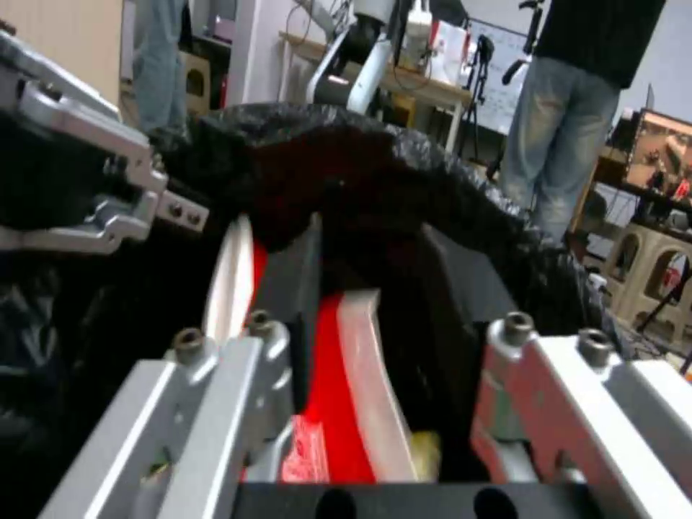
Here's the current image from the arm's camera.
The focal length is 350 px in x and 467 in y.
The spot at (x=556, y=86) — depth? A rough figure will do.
~128 cm.
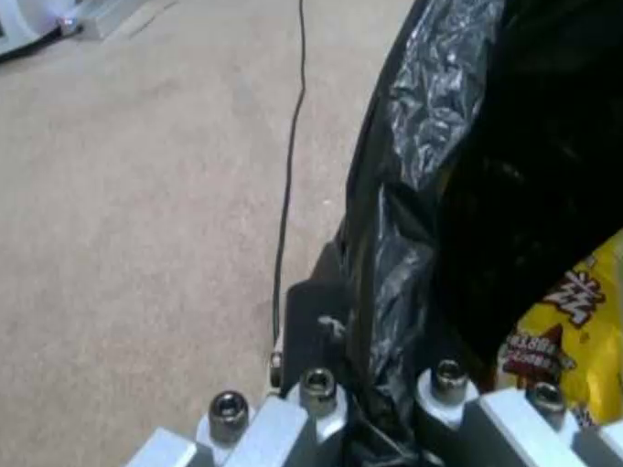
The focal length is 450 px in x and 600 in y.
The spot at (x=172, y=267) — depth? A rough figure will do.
~60 cm.
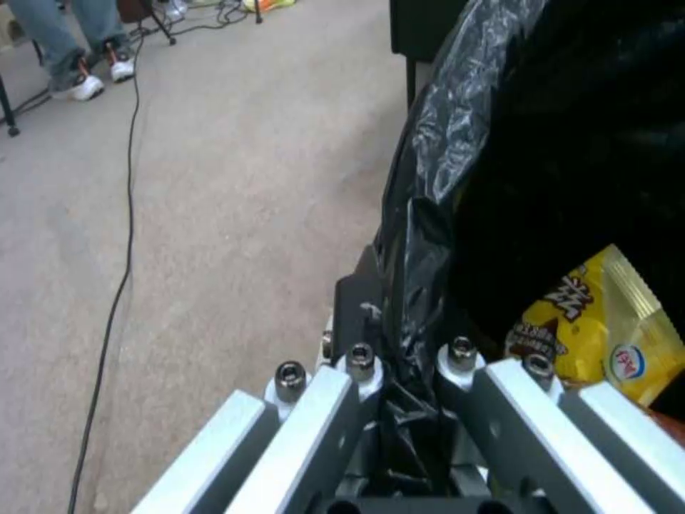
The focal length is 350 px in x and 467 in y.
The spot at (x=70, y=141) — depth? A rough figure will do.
~102 cm.
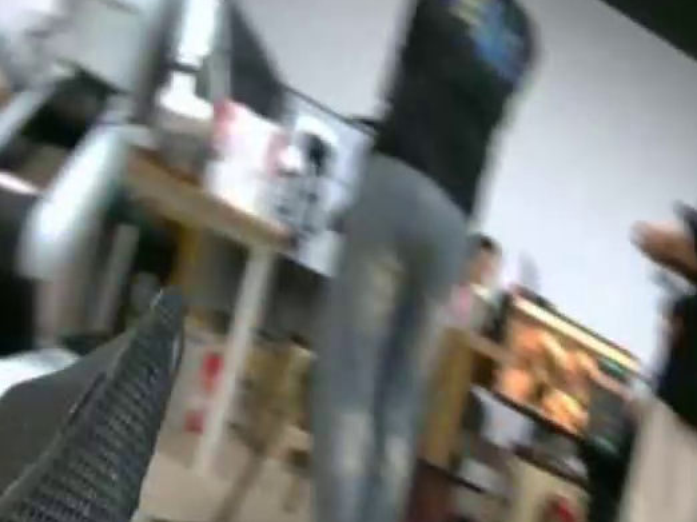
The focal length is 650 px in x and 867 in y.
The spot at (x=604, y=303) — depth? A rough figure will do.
~417 cm.
